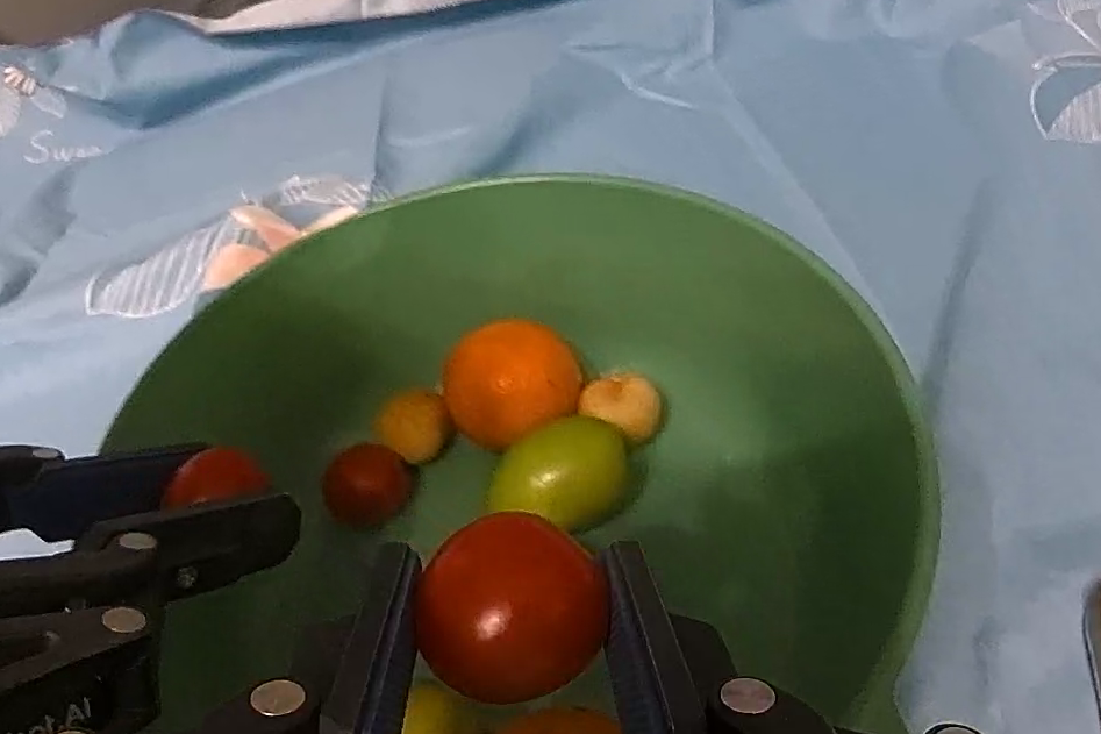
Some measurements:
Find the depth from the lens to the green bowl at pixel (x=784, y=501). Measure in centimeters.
Looks like 19.8 cm.
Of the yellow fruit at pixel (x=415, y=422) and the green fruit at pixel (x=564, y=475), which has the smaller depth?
The nearer one is the green fruit.
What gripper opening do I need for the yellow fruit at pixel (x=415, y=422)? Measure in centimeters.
Close to 2.5 cm.
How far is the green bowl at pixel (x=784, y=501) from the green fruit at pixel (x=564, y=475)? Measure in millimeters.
Straight line: 66 mm.
